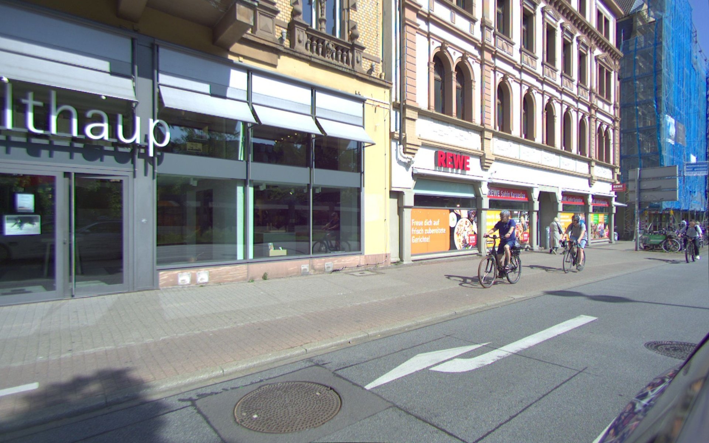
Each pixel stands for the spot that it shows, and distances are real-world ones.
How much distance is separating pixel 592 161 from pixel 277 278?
2219 cm

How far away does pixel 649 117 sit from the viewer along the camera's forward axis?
105ft

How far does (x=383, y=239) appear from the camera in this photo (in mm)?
11317

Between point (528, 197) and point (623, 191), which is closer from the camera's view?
point (528, 197)

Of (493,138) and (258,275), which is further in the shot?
(493,138)

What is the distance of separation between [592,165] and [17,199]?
1040 inches

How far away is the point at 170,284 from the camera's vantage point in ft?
24.2

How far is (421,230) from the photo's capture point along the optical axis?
12847 millimetres

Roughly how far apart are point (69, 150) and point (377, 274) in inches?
276

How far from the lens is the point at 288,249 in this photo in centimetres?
1108

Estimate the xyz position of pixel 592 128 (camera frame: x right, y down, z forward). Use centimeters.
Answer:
(1500, -525, 2261)

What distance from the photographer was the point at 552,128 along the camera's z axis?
1936cm

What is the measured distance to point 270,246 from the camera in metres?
9.08

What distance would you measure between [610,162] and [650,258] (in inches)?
431

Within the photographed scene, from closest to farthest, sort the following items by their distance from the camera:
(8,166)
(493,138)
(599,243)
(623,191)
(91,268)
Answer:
(8,166)
(91,268)
(493,138)
(599,243)
(623,191)

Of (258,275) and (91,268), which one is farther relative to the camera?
(91,268)

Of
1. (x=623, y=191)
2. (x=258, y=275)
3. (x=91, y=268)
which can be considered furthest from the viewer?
(x=623, y=191)

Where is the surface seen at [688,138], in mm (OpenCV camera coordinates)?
(29084, -6519, 31494)

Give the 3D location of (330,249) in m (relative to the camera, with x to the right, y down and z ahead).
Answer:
(-0.63, 1.03, 12.06)

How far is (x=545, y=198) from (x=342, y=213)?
1422 cm

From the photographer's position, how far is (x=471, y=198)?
15364mm

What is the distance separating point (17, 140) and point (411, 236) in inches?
398

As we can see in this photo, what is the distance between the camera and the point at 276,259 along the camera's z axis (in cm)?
885
